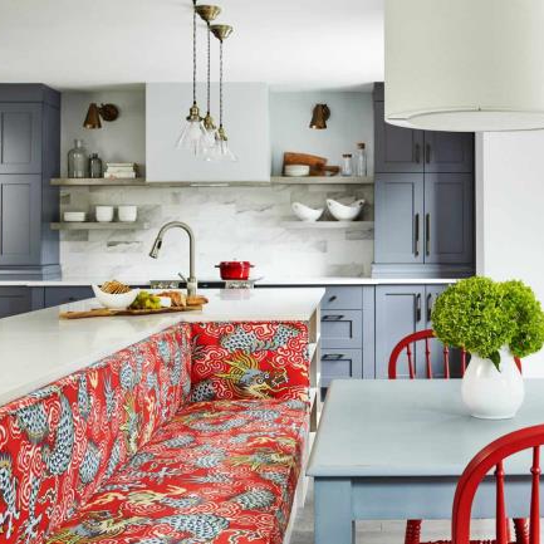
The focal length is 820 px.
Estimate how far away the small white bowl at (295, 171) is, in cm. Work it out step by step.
Edges: (283, 170), (310, 170)
Actual size ≈ 21.7 cm
Size in the image = 310 - 283 = 27 px
Distance from the camera = focal length · actual size / size in the image = 820 · 21.7 / 27 = 659.0 cm
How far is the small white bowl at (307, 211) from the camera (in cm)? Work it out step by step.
Edges: (291, 207), (322, 215)
Actual size ≈ 26.3 cm
Size in the image = √((322 - 291)² + (215 - 207)²) = 32 px
Distance from the camera = focal length · actual size / size in the image = 820 · 26.3 / 32 = 673.9 cm
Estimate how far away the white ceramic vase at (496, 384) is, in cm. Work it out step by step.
Edges: (503, 347), (503, 419)
Actual size ≈ 18.5 cm
Size in the image = 419 - 347 = 72 px
Distance from the camera = focal length · actual size / size in the image = 820 · 18.5 / 72 = 210.7 cm
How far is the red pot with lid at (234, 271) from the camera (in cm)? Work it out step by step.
Edges: (214, 266), (254, 266)
Actual size ≈ 25.8 cm
Size in the image = 254 - 214 = 40 px
Distance from the camera = focal length · actual size / size in the image = 820 · 25.8 / 40 = 528.9 cm
